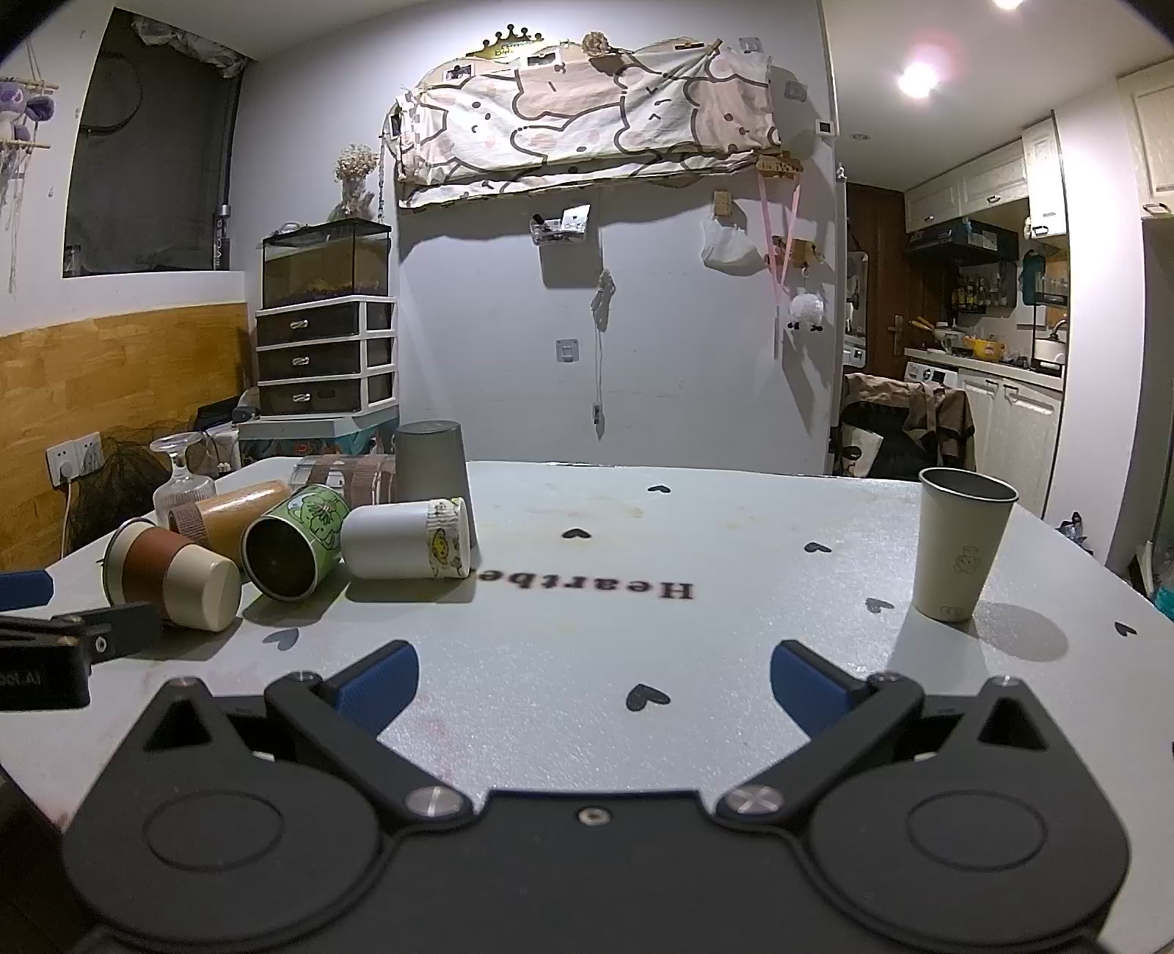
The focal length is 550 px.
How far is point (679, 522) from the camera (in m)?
0.55
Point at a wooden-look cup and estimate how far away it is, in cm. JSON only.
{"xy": [232, 514], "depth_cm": 39.1}
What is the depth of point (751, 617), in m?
0.37
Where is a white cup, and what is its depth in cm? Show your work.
Position in the image: (404, 539)
Edges: (405, 502), (406, 579)
Size in pixels = sqrt((406 - 405)^2 + (579 - 502)^2) = 77 px
Real size ≈ 5.9 cm
Depth = focal length * real size / size in pixels = 550 * 5.9 / 77 = 42.1 cm
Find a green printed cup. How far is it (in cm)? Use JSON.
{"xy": [294, 544], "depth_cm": 38.8}
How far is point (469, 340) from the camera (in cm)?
129.6
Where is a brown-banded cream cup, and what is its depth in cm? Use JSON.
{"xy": [173, 577], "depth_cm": 29.1}
